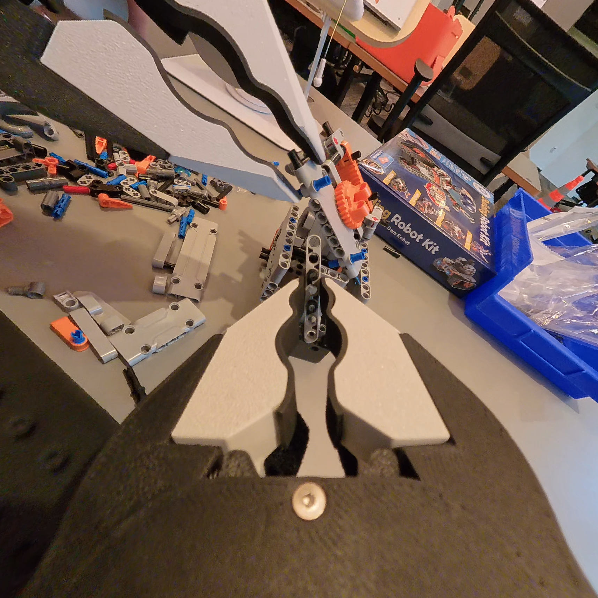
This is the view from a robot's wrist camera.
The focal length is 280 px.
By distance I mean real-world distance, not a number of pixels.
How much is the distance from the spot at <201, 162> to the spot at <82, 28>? I'd say 1.9 in.
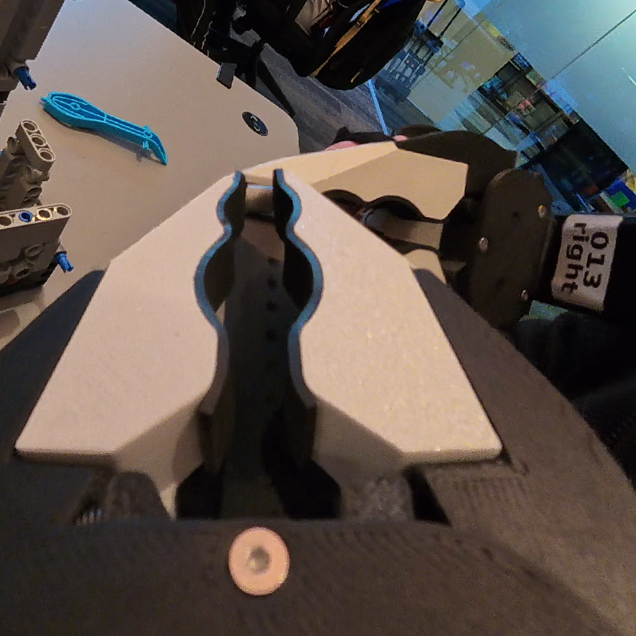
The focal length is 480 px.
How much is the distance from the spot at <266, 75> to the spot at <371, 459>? I'd say 89.3 in.
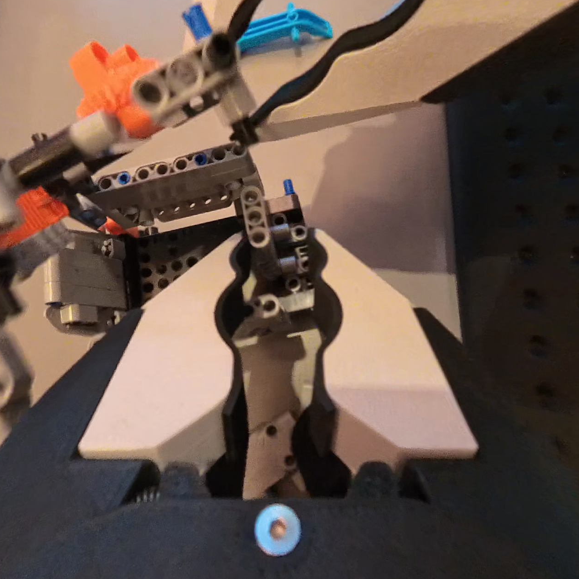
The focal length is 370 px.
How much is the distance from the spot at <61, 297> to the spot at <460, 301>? I'd say 7.3 in.
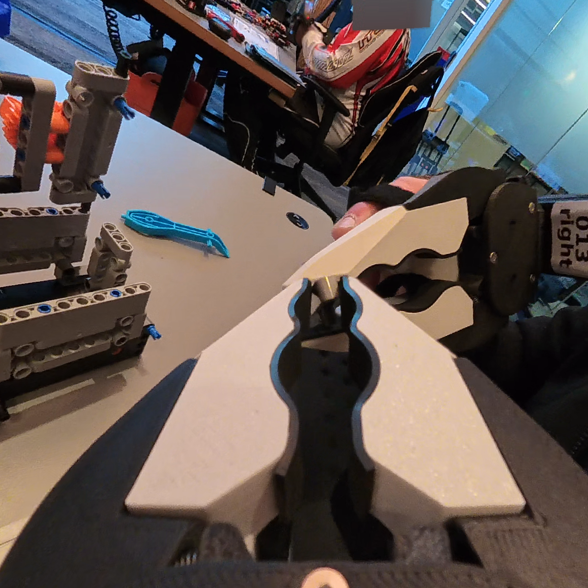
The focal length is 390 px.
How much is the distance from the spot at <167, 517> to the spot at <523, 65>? I'd say 148.6 in.
